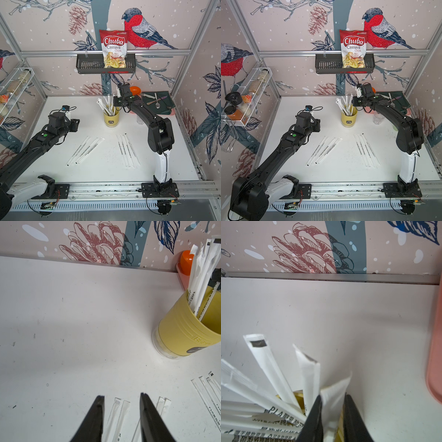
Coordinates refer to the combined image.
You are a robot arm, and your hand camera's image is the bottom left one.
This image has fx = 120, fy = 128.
Query: Relative to the gripper, how far over to the left or right is the yellow cup at (187, 328)?
Result: 4.8 inches right
Query: Along the gripper's forward direction, how far do the fingertips have left to the yellow cup at (187, 328)?
Result: 5.7 inches
